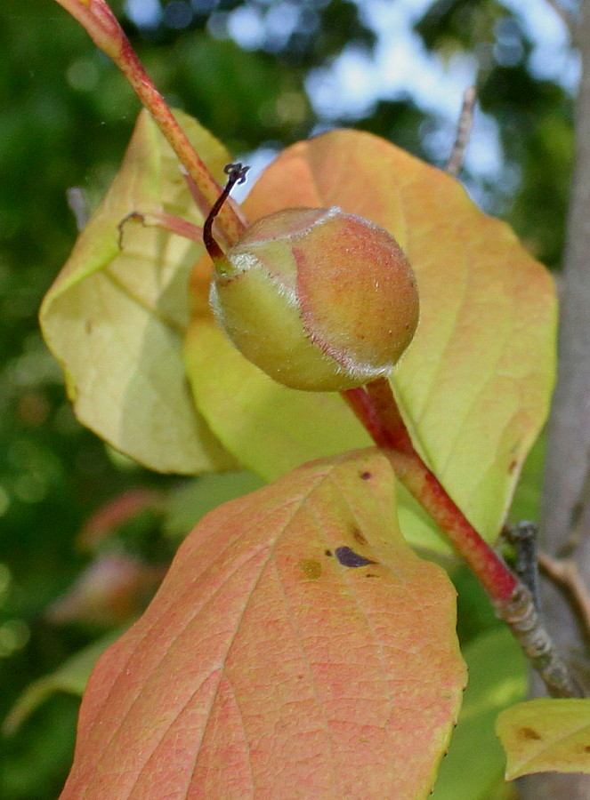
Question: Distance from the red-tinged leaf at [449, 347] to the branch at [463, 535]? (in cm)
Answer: About 2.9 centimeters

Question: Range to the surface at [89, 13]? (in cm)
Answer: About 10.8 centimeters

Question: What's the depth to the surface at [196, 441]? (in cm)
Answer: About 15.9 centimeters

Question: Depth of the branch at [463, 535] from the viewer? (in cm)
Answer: About 12.0 centimeters

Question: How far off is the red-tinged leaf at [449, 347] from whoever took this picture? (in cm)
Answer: About 14.2 centimeters

